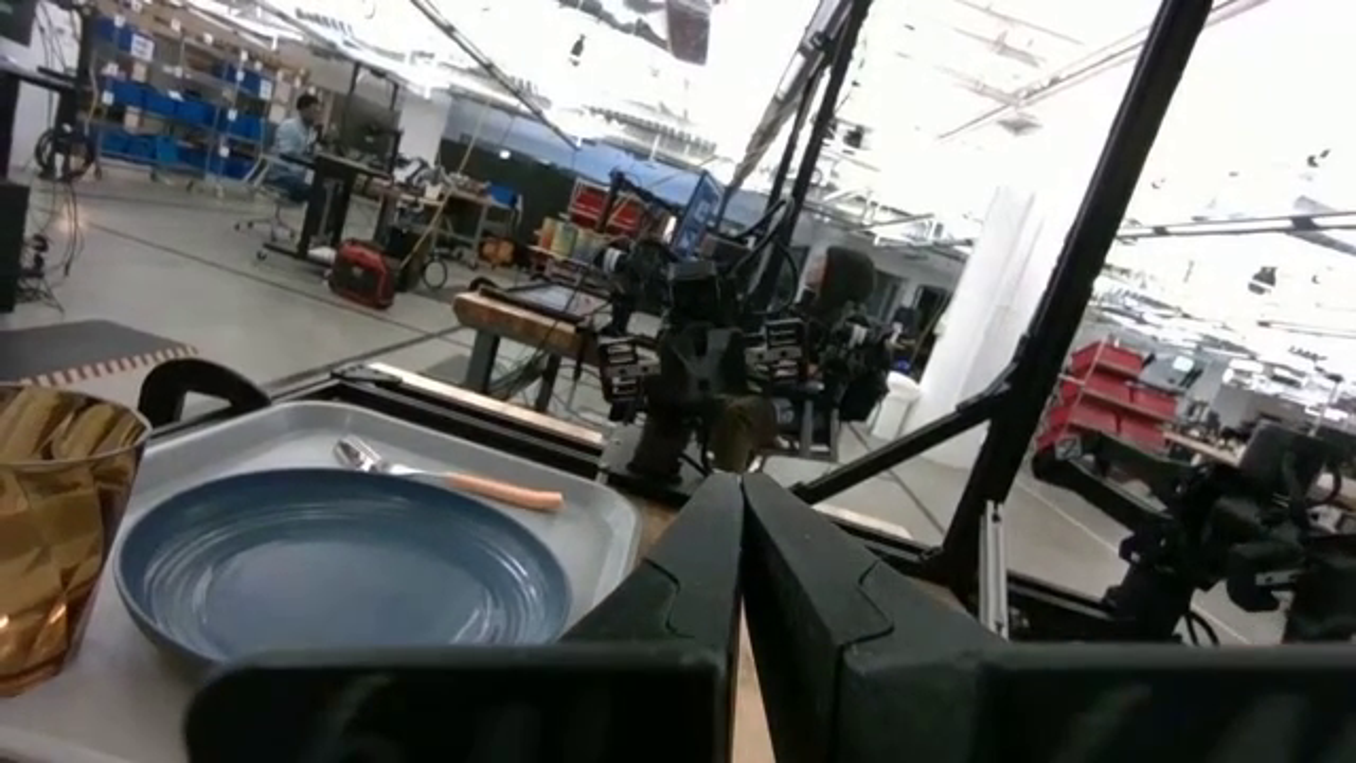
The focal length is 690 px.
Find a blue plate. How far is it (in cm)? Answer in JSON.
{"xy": [299, 558], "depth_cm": 45.0}
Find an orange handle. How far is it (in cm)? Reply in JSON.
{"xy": [534, 499], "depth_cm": 64.8}
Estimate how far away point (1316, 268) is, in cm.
392.2
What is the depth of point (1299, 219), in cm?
380.3
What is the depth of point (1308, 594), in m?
0.650
